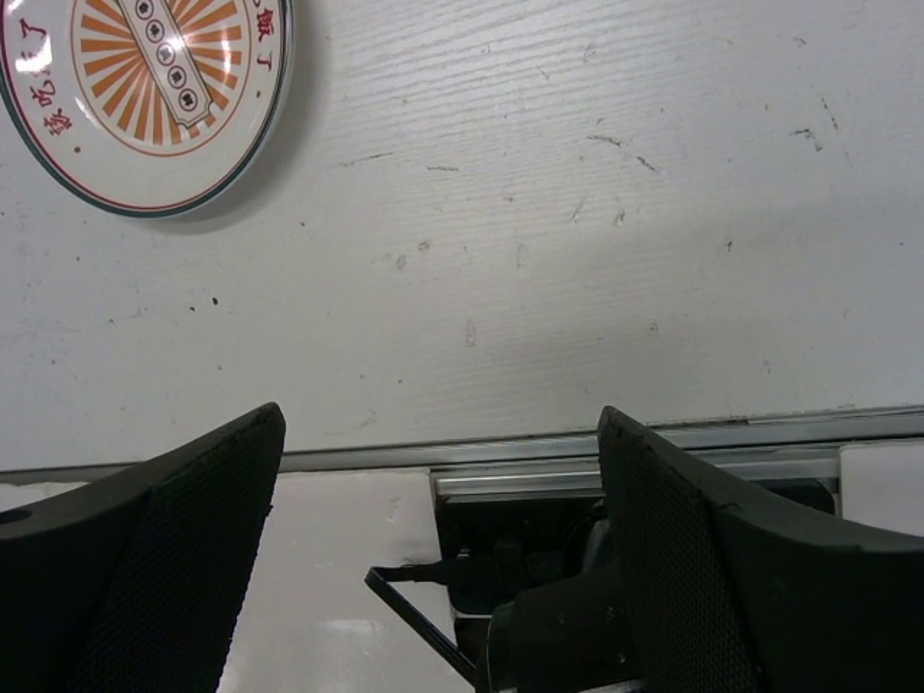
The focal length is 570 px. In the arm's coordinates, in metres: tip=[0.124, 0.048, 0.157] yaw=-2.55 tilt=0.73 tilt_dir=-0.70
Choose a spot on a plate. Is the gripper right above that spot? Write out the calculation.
Plate: at (146, 101)
Spot straight below the gripper: (520, 333)
Gap right in the image ≈ -0.206 m
Gap up in the image ≈ 0.122 m
Image right, in the arm's axes = (cos(yaw), sin(yaw)) = (cos(-2.55), sin(-2.55)) = (-0.830, -0.558)
Image up, in the arm's axes = (-sin(yaw), cos(yaw)) = (0.558, -0.830)
Move = gap right × image right + gap up × image up = -0.206 × (-0.830, -0.558) + 0.122 × (0.558, -0.830) = (0.239, 0.014) m
Target = tip + move = (0.124, 0.048) + (0.239, 0.014) = (0.363, 0.062) m
Distance to move = √(0.239² + 0.014²) = 0.239 m
Lined up (within 0.02 m)? 0.239 ≥ 0.02, so no
